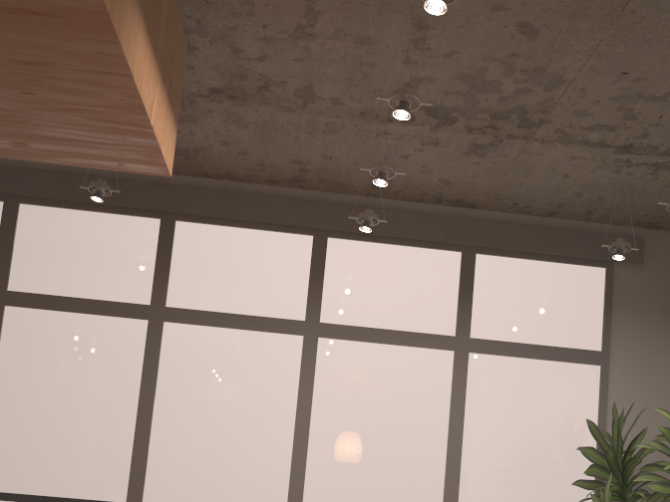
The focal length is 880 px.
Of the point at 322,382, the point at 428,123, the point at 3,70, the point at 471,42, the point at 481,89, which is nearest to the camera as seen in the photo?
the point at 3,70

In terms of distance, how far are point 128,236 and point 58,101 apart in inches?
116

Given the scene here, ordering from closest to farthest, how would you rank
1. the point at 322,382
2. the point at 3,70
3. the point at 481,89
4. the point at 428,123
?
1. the point at 3,70
2. the point at 481,89
3. the point at 428,123
4. the point at 322,382

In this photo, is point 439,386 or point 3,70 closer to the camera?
point 3,70

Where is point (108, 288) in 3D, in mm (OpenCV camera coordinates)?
(-1487, 251, 5856)

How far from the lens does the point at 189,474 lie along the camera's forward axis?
18.3 feet

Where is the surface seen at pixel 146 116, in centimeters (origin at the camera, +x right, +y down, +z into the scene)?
(-64, -45, 311)

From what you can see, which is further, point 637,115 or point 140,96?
point 637,115

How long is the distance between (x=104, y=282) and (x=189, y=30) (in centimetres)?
225

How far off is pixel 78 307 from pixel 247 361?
1.15m

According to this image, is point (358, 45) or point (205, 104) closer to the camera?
point (358, 45)

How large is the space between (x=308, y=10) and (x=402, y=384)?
275cm

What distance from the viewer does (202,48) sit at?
4310 mm

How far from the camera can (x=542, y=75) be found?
165 inches

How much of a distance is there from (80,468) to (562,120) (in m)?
3.60

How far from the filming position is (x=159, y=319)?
19.1 ft

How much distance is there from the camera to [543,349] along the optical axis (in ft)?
19.4

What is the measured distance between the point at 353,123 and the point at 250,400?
1951 millimetres

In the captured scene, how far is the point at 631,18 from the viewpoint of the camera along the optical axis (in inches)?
144

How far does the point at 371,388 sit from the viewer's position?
227 inches

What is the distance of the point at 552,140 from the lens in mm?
4907

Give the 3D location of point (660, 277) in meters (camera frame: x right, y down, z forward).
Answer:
(2.27, 0.18, 6.09)

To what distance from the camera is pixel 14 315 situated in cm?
578
